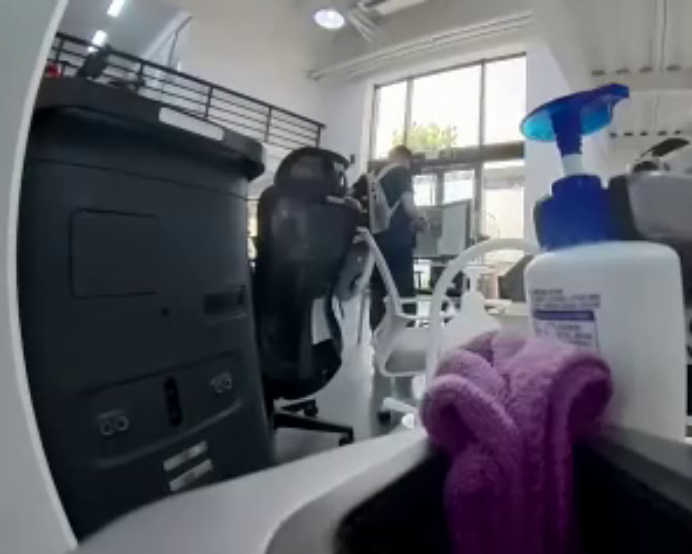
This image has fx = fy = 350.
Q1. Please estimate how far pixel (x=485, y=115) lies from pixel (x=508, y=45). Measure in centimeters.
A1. 123.5 cm

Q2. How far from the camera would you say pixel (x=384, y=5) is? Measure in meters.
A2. 5.195 m

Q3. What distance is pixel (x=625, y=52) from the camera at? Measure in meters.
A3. 1.944 m

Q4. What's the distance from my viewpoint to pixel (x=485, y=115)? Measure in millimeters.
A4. 5109 mm

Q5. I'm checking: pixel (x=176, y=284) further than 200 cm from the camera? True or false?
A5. False

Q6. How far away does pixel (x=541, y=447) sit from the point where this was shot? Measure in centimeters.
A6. 6.7 cm

